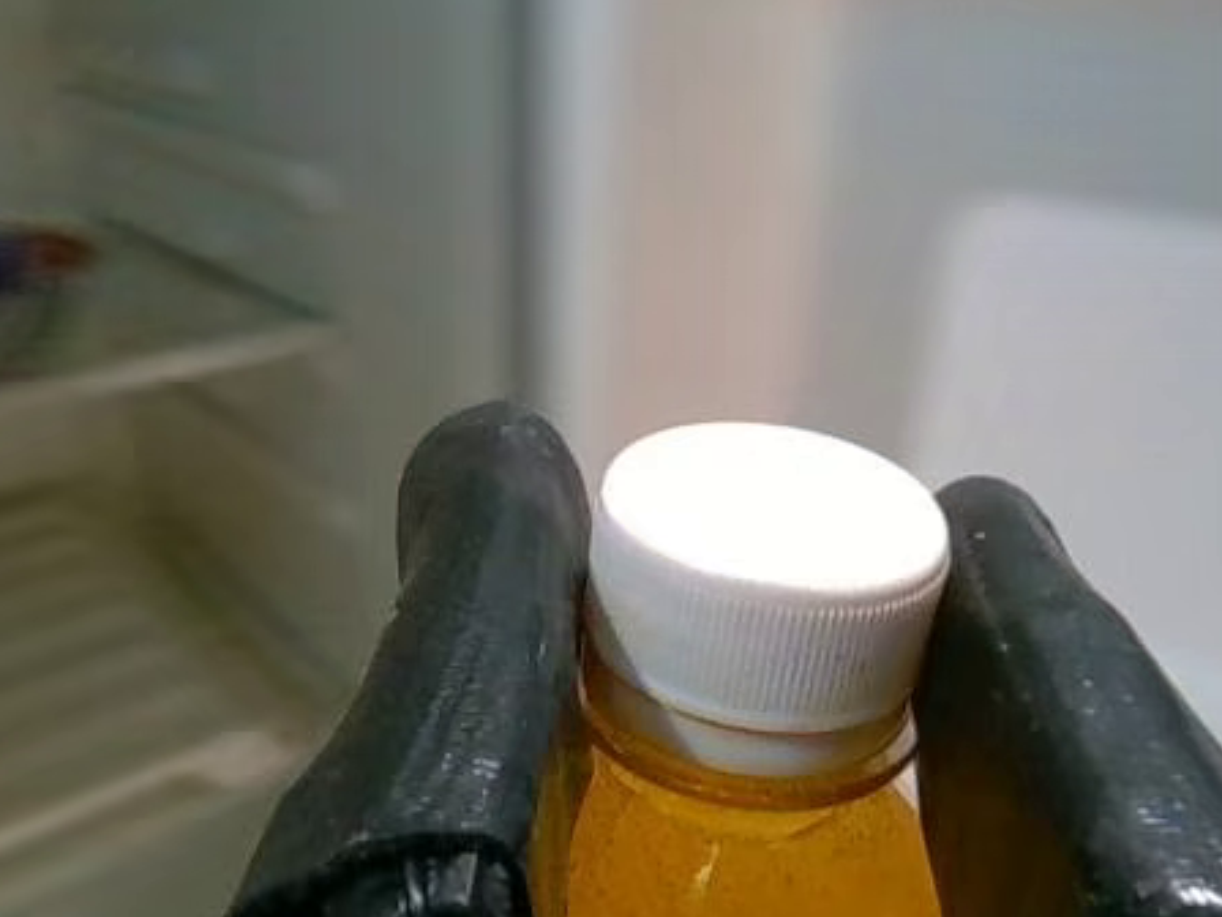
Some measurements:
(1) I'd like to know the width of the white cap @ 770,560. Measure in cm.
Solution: 2.5
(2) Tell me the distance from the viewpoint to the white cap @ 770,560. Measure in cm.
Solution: 7.7
